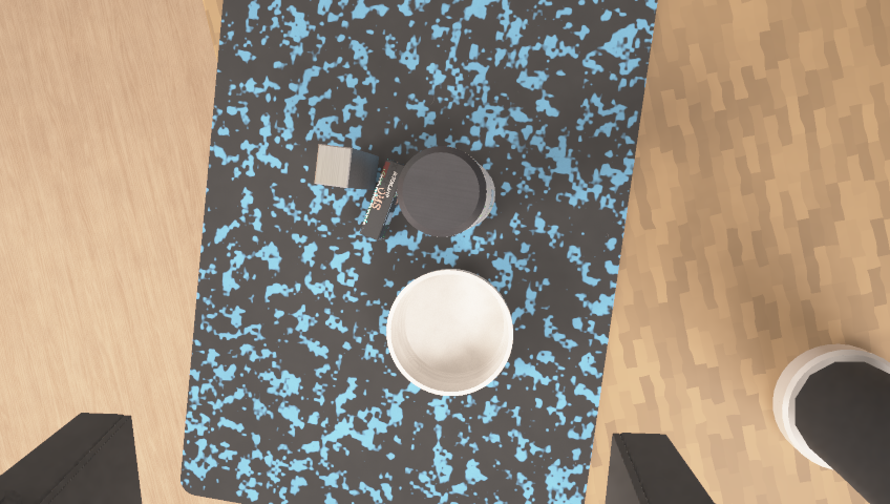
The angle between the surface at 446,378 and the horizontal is 79 degrees.
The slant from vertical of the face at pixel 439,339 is 90 degrees.
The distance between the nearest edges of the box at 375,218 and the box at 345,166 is 0.2 inches.
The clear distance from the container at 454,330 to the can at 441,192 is 1.1 inches.
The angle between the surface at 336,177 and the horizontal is 0 degrees.
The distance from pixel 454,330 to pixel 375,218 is 4.2 inches.
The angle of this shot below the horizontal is 82 degrees.
